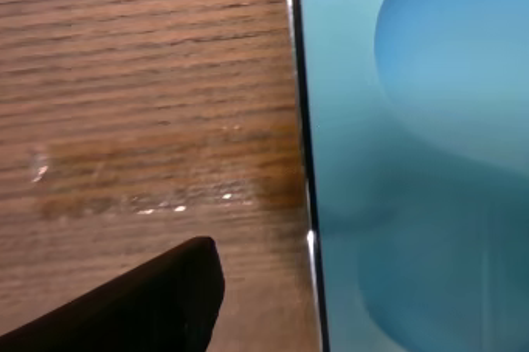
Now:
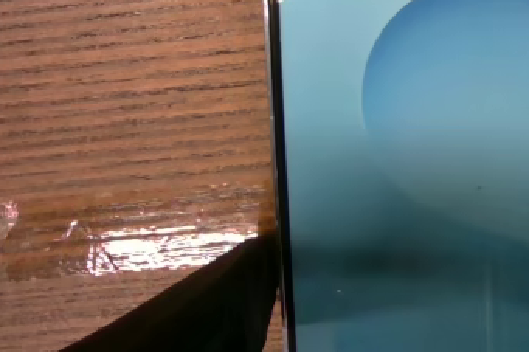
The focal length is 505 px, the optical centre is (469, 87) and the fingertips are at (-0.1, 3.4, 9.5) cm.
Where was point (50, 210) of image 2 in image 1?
[78, 154]
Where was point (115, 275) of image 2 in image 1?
[138, 215]
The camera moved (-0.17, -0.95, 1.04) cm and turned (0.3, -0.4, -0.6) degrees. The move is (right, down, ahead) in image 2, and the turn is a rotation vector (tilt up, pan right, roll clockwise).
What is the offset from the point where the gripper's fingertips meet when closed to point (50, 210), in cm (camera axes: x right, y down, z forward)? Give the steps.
In image 1: (78, 154)
Lens distortion: small
With the camera's turn undone = (78, 154) rotated by (-0.3, 0.4, 0.6) degrees = (83, 152)
Shift in y = 152 - 210 = -58 px
Pixels from centre = 152 - 87 = 65 px
Depth = (focal length * move down - pixels from centre * move ahead) / shift = (505 * (-0.95) - 65 * 1.04) / (-58) = (-479.75 - 67.6) / (-58) = -547.35 / (-58) = 9.4 cm
Right of the camera ≈ -8.0 cm
Down from the camera ≈ 2.3 cm
From the fingertips = (right, down, depth) - fingertips = (-8.0, 2.3, 9.4) - (-0.1, 3.4, 9.5) = (-7.9, -1.1, -0.1) cm
Is that point where the fingertips would close? no
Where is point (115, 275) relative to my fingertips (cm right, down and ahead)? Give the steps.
In image 1: (138, 215)
Lens distortion: small
With the camera's turn undone = (138, 215) rotated by (-0.3, 0.4, 0.6) degrees = (141, 214)
Shift in y = 214 - 275 = -61 px
Pixels from centre = 214 - 87 = 127 px
Depth = (focal length * move down - pixels from centre * move ahead) / shift = (505 * (-0.95) - 127 * 1.04) / (-61) = (-479.75 - 132.08) / (-61) = -611.83 / (-61) = 10.0 cm
Right of the camera = (x - centre x) * depth / focal length = (115 - 469) * 10.0 / 505 = -7.0 cm
Down from the camera = (y - centre y) * depth / focal length = (275 - 87) * 10.0 / 505 = 3.7 cm
From the fingertips = (right, down, depth) - fingertips = (-7.0, 3.7, 10.0) - (-0.1, 3.4, 9.5) = (-6.9, 0.3, 0.5) cm
Is that point where the fingertips would close? no
